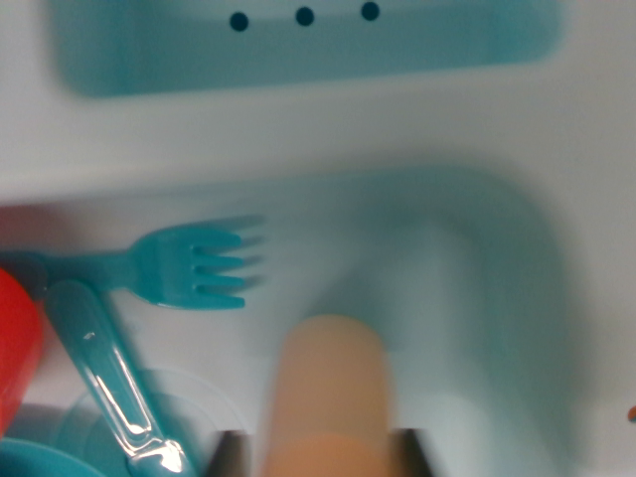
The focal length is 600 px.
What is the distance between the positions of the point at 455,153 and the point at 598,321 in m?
0.043

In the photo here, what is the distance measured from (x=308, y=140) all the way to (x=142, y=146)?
0.030m

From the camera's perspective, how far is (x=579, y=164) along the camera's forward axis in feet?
0.375

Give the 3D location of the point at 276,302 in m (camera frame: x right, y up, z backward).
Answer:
(-0.013, -0.017, -0.177)

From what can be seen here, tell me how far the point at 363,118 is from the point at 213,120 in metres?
0.027

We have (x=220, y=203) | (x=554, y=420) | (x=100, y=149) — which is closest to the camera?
(x=100, y=149)

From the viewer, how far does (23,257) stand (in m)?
0.169

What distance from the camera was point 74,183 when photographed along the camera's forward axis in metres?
0.111

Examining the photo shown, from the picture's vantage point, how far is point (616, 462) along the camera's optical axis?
4.89 inches

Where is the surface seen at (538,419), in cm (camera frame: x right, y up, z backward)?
(5.0, -4.0, -14.1)

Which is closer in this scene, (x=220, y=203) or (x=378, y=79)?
(x=378, y=79)

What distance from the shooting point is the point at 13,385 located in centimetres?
14.5

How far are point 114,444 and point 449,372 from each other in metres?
0.102

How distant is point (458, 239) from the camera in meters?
0.172

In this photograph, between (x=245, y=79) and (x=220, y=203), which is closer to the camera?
(x=245, y=79)

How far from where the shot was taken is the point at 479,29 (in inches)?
5.71

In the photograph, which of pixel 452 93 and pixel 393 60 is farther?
pixel 393 60

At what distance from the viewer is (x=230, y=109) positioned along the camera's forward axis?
110 mm

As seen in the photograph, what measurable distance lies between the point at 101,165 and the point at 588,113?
3.51 inches

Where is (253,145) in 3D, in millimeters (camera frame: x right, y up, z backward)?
(-13, 18, -111)

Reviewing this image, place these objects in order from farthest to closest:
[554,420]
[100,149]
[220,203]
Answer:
[220,203] → [554,420] → [100,149]

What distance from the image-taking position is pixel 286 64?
0.147 m

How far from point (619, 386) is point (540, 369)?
0.062ft
